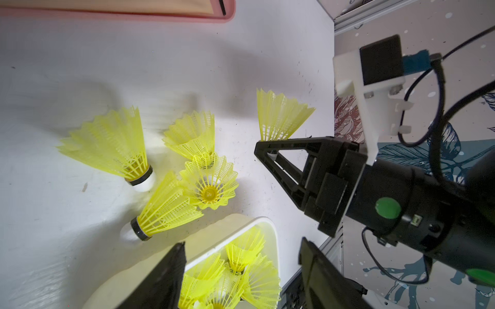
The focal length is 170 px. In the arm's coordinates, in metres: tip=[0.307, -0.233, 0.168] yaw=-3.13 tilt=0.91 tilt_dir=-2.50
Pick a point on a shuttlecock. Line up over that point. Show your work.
Shuttlecock: at (105, 145)
Where the gripper would land: (165, 206)
Offset right in the image ≈ -0.047 m
Offset up in the image ≈ 0.056 m
Image right, in the arm's axes = (cos(yaw), sin(yaw)) = (cos(-3.13), sin(-3.13)) = (-1.000, -0.012)
Image up, in the arm's axes = (-sin(yaw), cos(yaw)) = (0.012, -1.000)
Move = offset right × image right + offset up × image up = -0.047 × (-1.000, -0.012) + 0.056 × (0.012, -1.000) = (0.048, -0.055) m
Goal = tip + move = (0.307, -0.233) + (0.048, -0.055) = (0.355, -0.288) m
Distance to move = √(0.048² + (-0.055)²) = 0.073 m
Already lined up (within 0.02 m)? 0.073 ≥ 0.02, so no
